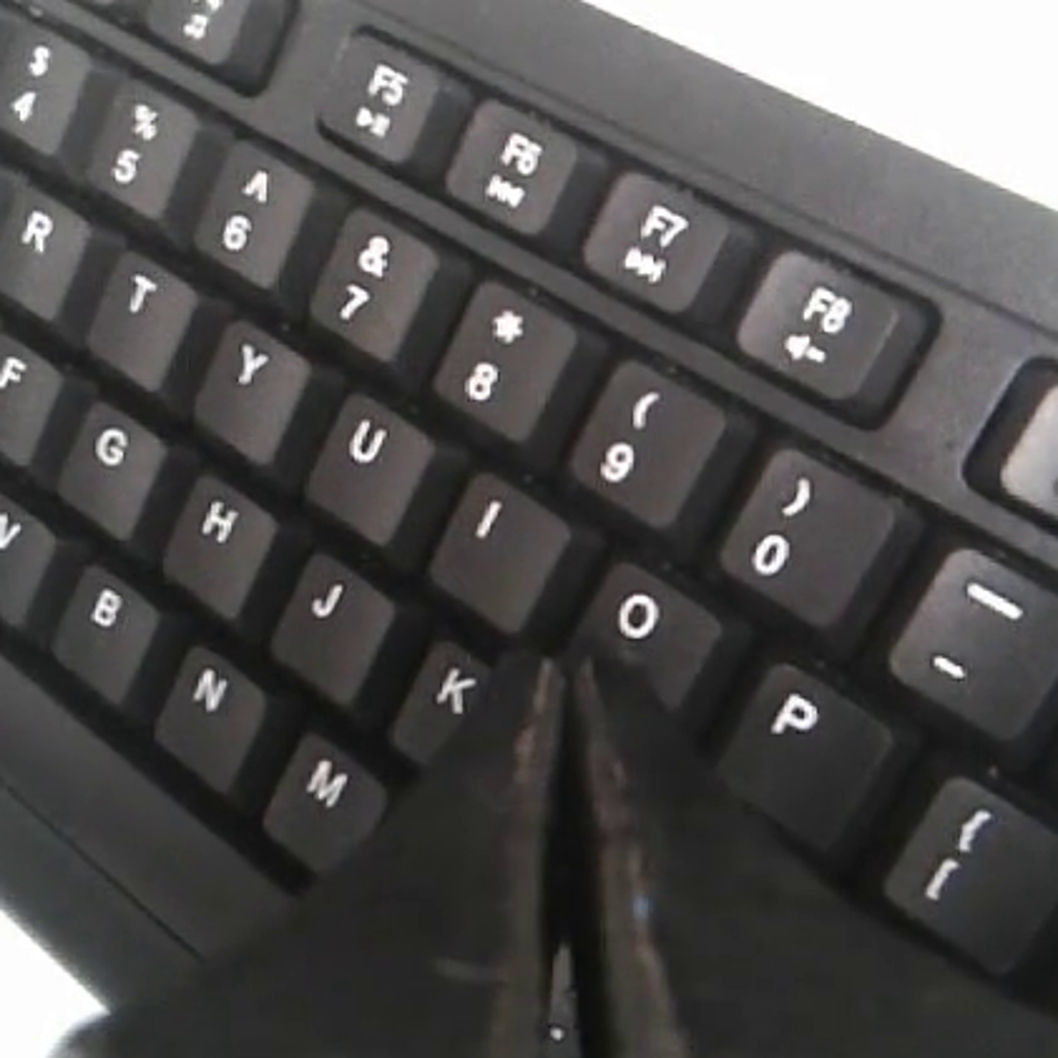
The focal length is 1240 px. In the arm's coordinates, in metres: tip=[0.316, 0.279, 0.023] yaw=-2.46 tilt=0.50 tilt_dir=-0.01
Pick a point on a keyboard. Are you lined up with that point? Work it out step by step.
Keyboard: at (260, 348)
Spot straight below the gripper: (617, 770)
Offset right in the image ≈ -0.048 m
Offset up in the image ≈ 0.045 m
Image right, in the arm's axes = (cos(yaw), sin(yaw)) = (cos(-2.46), sin(-2.46)) = (-0.777, -0.630)
Image up, in the arm's axes = (-sin(yaw), cos(yaw)) = (0.630, -0.777)
Move = offset right * image right + offset up * image up = -0.048 * (-0.777, -0.630) + 0.045 * (0.630, -0.777) = (0.066, -0.005) m
New position = tip + move = (0.316, 0.279) + (0.066, -0.005) = (0.382, 0.274) m
Distance to move = sqrt(0.066^2 + (-0.005)^2) = 0.066 m
Lined up (within 0.02 m)? 0.066 >= 0.02, so no
